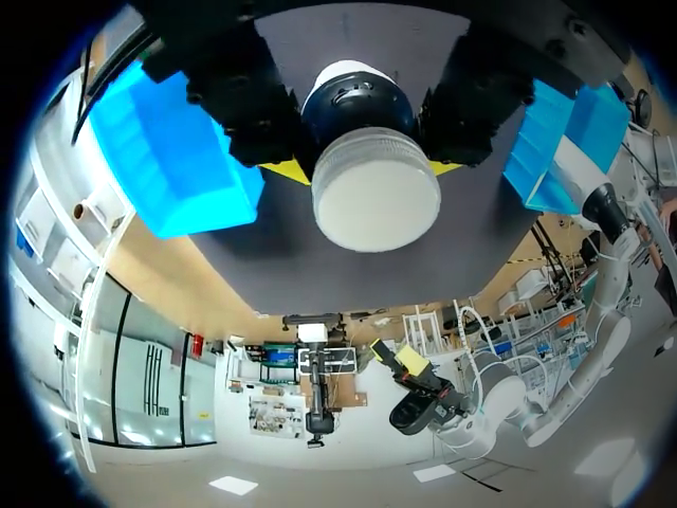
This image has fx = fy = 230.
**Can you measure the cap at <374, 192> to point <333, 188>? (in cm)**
1.3 centimeters

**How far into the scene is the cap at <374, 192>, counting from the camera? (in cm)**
6.6 centimeters

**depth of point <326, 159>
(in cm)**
6.5 centimeters

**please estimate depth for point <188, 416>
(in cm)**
256.6 centimeters

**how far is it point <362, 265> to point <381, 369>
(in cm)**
409.9 centimeters

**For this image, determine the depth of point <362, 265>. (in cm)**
43.9 centimeters

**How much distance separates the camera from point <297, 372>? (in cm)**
348.6 centimeters

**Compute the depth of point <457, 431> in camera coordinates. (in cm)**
27.8 centimeters

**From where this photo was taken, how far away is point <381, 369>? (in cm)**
393.1 centimeters

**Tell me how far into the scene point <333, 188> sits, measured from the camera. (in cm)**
6.5 centimeters

